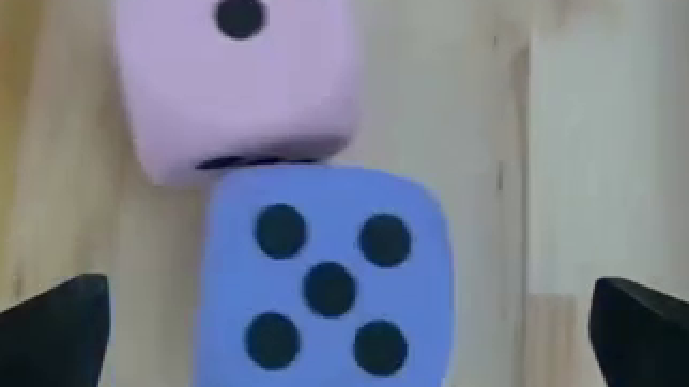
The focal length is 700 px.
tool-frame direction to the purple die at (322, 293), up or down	Down.
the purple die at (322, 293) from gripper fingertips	4.1 in.
